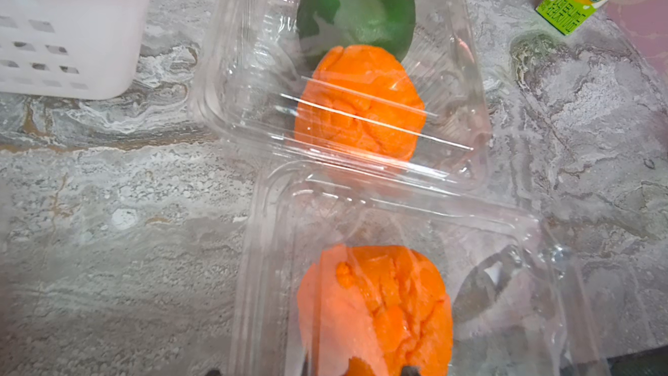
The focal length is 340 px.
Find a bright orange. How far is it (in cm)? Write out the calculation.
Position in the image: (361, 106)
Edges: (305, 88), (423, 110)
Span in pixels = sqrt((423 - 305)**2 + (110 - 88)**2) = 120 px
Actual span ~ 6.6 cm
Depth = focal length * actual span / span in pixels = 340 * 6.6 / 120 = 18.7 cm
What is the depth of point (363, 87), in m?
0.180
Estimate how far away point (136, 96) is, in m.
0.186
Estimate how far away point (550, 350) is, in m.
0.197
